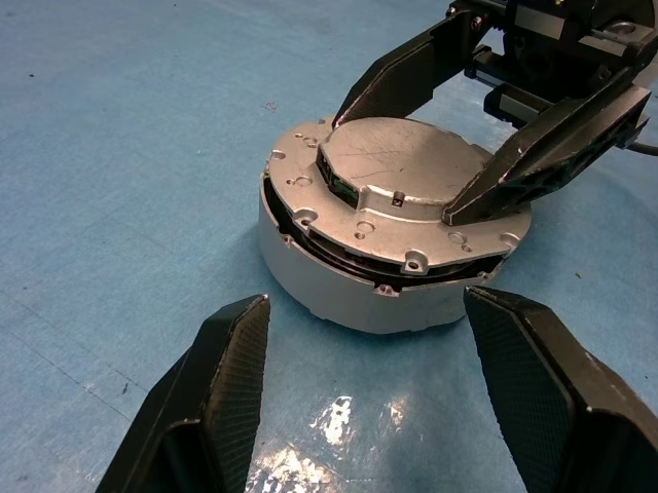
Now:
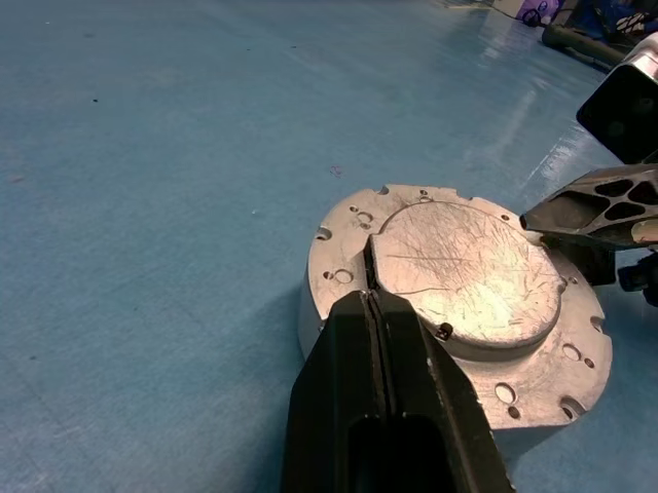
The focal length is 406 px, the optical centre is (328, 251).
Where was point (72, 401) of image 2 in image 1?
[64, 313]
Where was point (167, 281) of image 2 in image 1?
[127, 218]
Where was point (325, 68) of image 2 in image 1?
[254, 12]
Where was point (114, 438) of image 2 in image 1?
[104, 333]
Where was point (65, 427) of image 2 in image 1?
[63, 331]
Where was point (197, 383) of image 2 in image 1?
[165, 288]
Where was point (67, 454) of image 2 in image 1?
[68, 348]
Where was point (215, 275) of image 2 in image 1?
[169, 207]
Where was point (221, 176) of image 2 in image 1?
[163, 126]
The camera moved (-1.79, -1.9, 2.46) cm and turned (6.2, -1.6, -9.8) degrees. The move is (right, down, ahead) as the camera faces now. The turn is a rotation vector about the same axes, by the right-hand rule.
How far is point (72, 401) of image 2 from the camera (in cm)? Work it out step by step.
In image 1: (64, 313)
Lens distortion: small
Without the rotation = (64, 313) rotated by (-6.2, 1.6, 9.8) degrees = (65, 312)
Disparity in y = 312 - 401 = -89 px
Pixels from centre = 312 - 251 = 61 px
Depth = (focal length * move down - pixels from centre * move ahead) / disparity = (406 * (-1.9) - 61 * 2.46) / (-89) = (-771.4 - 150.06) / (-89) = -921.46 / (-89) = 10.4 cm
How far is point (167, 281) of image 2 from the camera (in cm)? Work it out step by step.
In image 1: (127, 218)
Lens distortion: small
Without the rotation = (127, 218) rotated by (-6.2, 1.6, 9.8) degrees = (147, 230)
Disparity in y = 230 - 281 = -51 px
Pixels from centre = 230 - 251 = -21 px
Depth = (focal length * move down - pixels from centre * move ahead) / disparity = (406 * (-1.9) - (-21) * 2.46) / (-51) = (-771.4 - (-51.66)) / (-51) = -719.74 / (-51) = 14.1 cm
